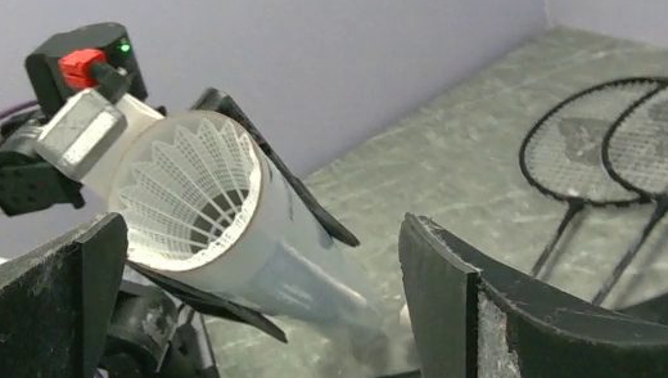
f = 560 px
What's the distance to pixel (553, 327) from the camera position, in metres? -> I'd estimate 0.073m.
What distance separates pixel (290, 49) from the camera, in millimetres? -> About 800mm from the camera.
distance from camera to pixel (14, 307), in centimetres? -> It's 8.6cm away.
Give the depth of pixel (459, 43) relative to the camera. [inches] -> That's 35.6in.
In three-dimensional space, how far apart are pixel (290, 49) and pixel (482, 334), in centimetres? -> That's roughly 74.9cm.
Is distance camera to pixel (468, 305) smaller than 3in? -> no
